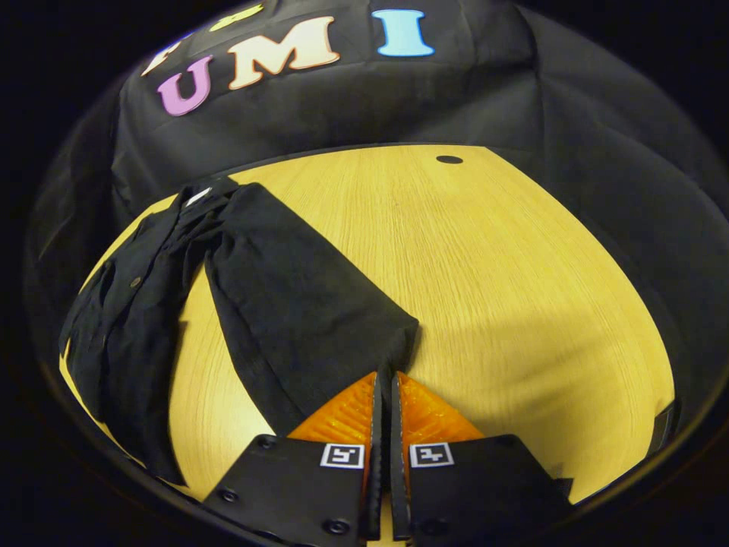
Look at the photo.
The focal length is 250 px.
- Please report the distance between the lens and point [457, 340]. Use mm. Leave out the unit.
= 166
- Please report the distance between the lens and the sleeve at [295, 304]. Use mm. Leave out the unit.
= 207
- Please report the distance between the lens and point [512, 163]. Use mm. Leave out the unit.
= 739
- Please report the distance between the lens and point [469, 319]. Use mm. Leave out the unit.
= 177
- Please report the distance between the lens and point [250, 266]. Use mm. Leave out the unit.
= 248
